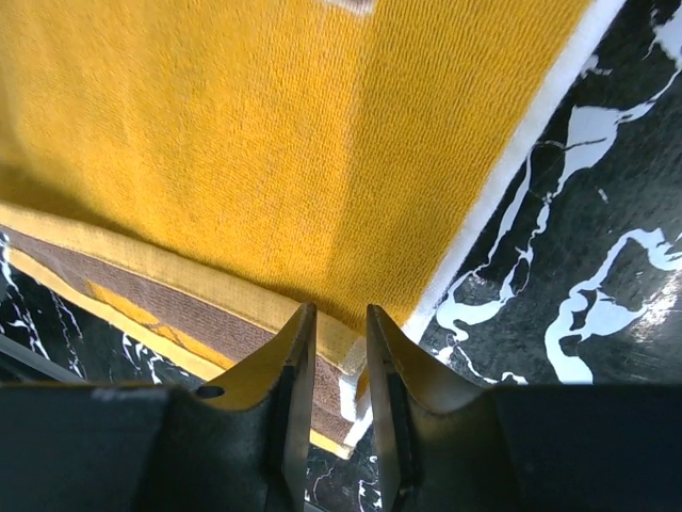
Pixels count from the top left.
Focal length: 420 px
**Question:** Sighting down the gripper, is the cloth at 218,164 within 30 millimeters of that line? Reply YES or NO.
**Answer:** NO

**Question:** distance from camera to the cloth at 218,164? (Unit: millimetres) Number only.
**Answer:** 159

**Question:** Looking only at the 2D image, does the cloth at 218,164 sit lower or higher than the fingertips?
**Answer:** higher

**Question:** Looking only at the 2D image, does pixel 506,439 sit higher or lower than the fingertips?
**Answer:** lower

